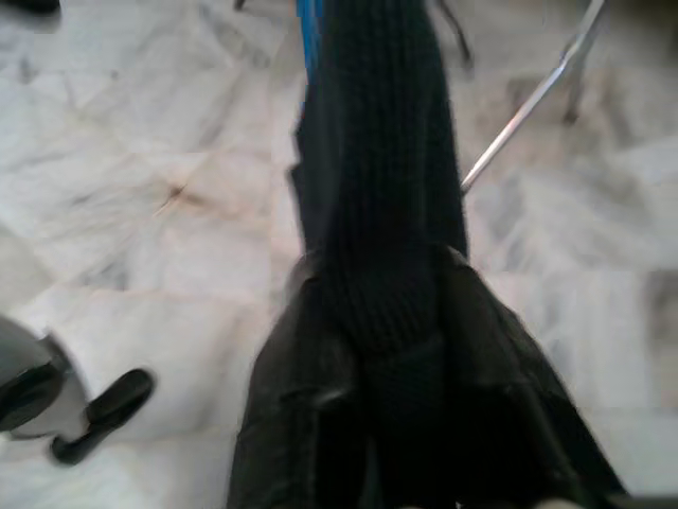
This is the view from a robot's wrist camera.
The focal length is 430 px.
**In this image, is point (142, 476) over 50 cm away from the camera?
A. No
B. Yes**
B

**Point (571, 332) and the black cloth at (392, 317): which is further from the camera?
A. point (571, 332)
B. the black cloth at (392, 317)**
A

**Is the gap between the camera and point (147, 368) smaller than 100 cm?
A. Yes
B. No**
A

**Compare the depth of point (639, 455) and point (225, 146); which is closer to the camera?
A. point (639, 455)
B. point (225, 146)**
A

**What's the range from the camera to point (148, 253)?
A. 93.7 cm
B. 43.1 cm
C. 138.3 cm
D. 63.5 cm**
A

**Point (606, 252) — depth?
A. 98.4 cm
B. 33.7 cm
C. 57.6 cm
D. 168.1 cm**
A

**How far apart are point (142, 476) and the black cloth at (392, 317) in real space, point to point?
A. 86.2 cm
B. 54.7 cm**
A

